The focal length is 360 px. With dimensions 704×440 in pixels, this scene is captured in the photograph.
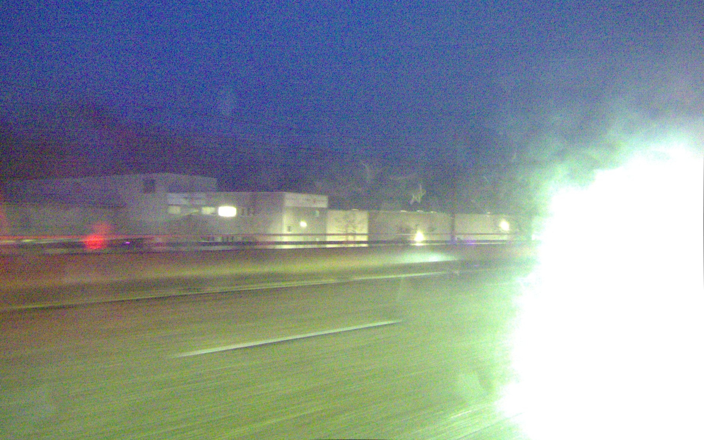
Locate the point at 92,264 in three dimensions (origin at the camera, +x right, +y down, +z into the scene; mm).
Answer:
(-4716, 719, 6508)

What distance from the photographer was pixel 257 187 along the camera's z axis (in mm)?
43646

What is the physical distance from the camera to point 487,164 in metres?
30.5

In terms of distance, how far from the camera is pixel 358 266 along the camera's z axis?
9.32 m

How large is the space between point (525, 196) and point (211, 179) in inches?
2013

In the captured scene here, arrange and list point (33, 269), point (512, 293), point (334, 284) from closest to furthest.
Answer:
1. point (33, 269)
2. point (512, 293)
3. point (334, 284)

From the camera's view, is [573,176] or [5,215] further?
[5,215]

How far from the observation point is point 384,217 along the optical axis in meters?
54.2

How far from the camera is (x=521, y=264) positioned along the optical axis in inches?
495

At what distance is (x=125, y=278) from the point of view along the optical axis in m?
6.67

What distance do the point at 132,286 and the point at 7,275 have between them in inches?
68.7

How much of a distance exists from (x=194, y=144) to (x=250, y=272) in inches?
297

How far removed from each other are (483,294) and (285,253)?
4.43 meters

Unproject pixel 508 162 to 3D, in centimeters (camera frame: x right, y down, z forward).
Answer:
(1228, -462, 2884)

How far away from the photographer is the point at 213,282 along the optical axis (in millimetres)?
7436

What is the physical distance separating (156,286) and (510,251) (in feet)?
35.7

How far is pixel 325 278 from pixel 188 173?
59.0m

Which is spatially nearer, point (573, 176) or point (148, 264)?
point (148, 264)

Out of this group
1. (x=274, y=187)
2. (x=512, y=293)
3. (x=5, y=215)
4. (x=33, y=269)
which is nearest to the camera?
(x=33, y=269)

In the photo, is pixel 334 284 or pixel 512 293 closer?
pixel 512 293

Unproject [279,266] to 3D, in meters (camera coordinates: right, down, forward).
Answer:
(-1.71, 0.96, 8.24)

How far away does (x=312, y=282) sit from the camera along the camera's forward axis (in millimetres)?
8364

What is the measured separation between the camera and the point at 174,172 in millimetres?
58113
